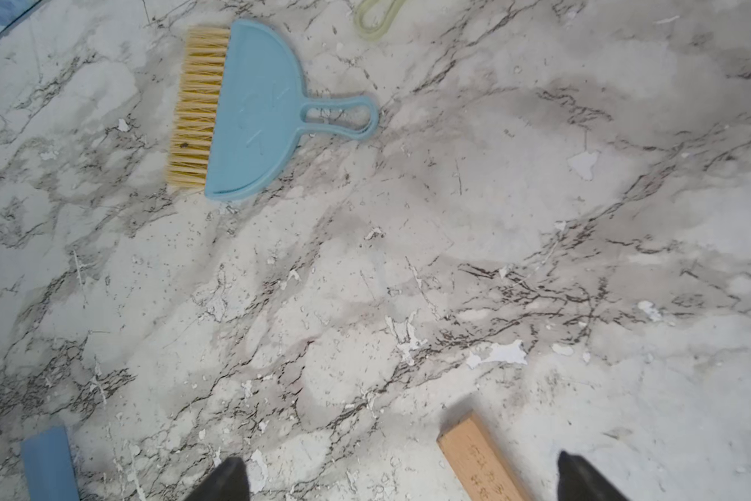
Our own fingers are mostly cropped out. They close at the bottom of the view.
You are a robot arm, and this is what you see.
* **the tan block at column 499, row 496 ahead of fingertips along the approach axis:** 2.6 inches.
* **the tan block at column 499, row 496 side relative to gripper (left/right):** Right.
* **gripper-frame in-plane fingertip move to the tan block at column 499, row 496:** Right: 2.2 inches and down: 4.0 inches.
